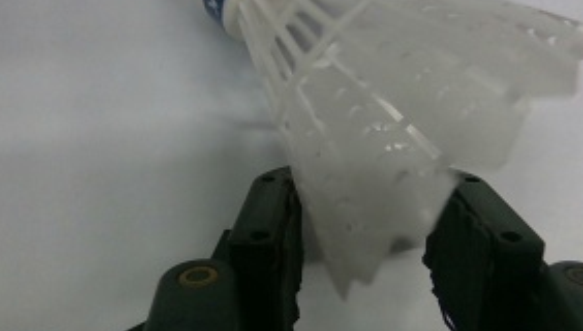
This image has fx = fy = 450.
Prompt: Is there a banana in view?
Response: No, there is no banana in view.

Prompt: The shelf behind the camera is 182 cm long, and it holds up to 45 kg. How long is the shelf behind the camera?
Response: The shelf behind the camera is 182 cm long.

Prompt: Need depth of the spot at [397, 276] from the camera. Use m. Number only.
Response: 0.109

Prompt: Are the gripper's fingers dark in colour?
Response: Yes, the gripper's fingers are dark.

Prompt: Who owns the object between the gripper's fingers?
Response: I can't tell who owns it from the photo.

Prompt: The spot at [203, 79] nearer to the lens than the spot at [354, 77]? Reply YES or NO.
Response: NO.

